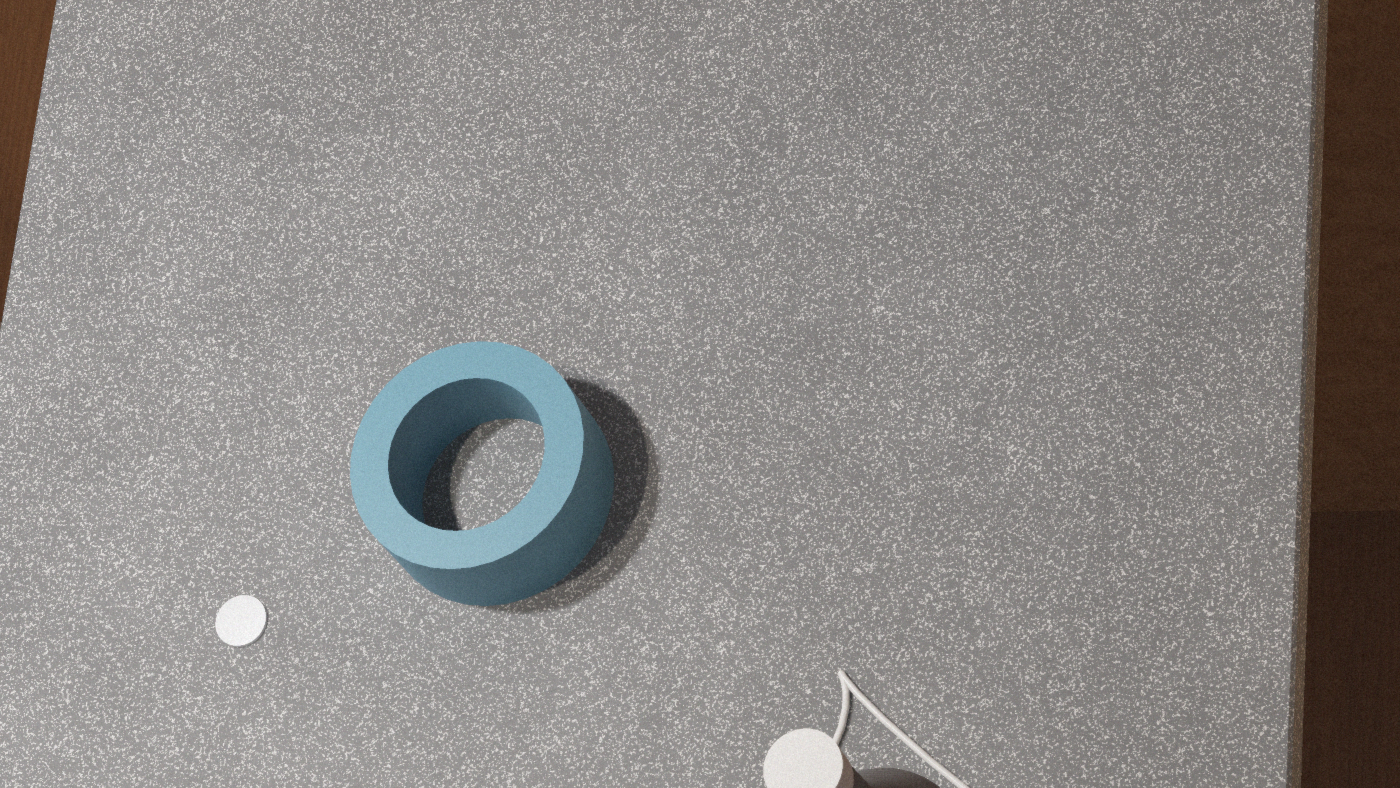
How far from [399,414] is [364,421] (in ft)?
0.057

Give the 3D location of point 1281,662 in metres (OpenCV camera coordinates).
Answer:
(0.253, 0.117, 1.789)

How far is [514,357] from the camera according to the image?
1900mm

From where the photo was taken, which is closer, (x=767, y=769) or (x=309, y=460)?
(x=767, y=769)

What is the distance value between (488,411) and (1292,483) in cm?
38.1

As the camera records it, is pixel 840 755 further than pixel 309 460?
No

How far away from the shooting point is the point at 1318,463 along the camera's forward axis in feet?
8.793

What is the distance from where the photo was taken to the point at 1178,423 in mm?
1847

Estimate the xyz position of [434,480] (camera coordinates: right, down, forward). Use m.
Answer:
(-0.125, 0.041, 1.941)

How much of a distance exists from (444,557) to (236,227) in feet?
0.822

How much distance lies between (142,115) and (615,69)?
0.818 ft

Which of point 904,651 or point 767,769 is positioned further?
point 904,651

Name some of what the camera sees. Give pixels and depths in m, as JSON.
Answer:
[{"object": "coin", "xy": [241, 621], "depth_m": 1.937}]

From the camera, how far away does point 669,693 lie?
186.3 cm

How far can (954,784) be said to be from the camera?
1.806 m

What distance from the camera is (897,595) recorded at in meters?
1.852

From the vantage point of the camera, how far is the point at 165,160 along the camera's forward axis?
80.93 inches

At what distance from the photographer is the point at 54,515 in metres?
1.991
